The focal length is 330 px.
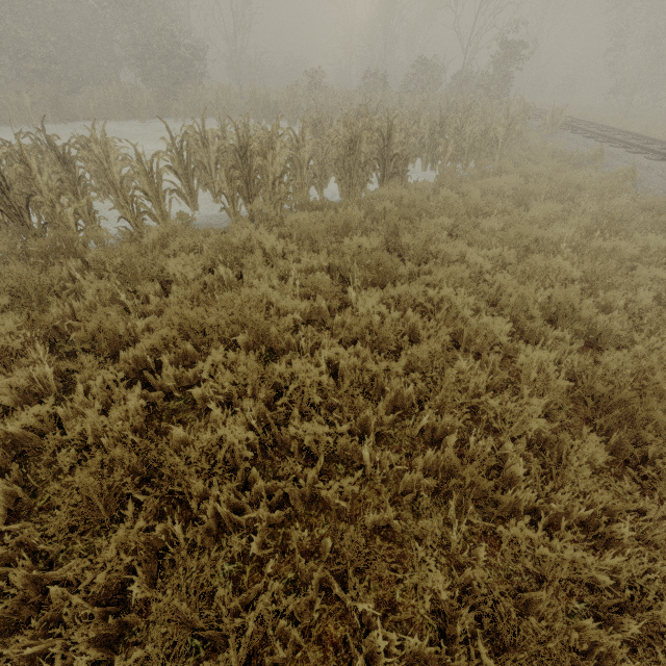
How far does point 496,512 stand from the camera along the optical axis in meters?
2.58

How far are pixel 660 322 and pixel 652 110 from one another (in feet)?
102

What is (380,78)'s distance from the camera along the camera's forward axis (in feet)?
74.2

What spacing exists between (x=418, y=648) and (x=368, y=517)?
2.60 ft

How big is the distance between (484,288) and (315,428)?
3830 millimetres

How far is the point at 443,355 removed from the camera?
4082mm

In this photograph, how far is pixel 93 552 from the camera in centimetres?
252

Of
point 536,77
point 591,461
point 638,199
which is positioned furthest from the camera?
point 536,77

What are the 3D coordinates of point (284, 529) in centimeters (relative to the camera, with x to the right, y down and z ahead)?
(-39, 157, 267)

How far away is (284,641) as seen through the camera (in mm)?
2150

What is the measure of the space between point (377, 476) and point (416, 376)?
116cm

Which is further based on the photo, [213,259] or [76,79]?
[76,79]

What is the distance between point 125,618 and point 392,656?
1641 millimetres

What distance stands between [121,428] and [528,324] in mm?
4816

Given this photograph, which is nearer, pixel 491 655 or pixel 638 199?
pixel 491 655

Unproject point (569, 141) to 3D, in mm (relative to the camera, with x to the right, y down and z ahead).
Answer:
(9970, -8085, 14023)

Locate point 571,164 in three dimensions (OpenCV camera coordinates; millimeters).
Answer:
(8192, -5764, 11422)

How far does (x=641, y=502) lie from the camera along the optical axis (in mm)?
2857

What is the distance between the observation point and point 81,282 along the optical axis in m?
4.93

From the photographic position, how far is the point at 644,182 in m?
9.22

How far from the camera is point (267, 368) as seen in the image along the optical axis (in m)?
3.58

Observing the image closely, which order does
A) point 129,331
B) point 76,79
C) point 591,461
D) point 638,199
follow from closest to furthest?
point 591,461, point 129,331, point 638,199, point 76,79
